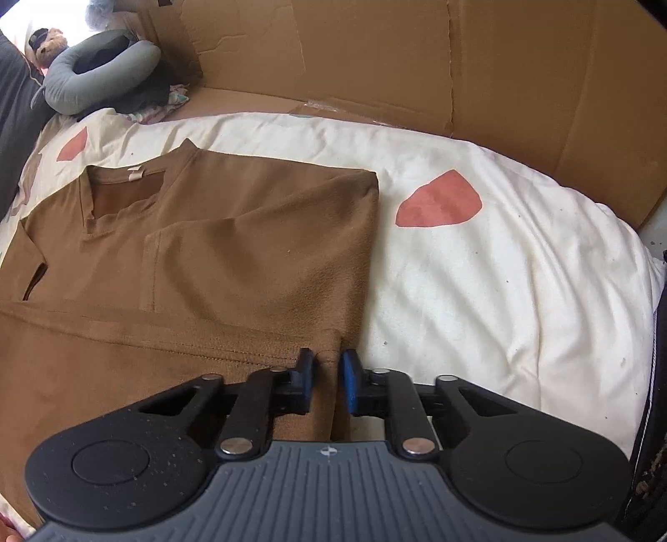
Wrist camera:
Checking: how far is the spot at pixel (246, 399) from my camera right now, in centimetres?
about 7.6 centimetres
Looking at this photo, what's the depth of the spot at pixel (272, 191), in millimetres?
about 245 millimetres
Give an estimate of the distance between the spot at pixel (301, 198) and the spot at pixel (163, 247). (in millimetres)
about 121 millimetres
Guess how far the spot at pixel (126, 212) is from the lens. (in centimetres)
about 26.7 centimetres
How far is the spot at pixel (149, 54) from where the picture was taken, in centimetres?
about 38.9 centimetres
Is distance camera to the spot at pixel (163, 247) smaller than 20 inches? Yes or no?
yes
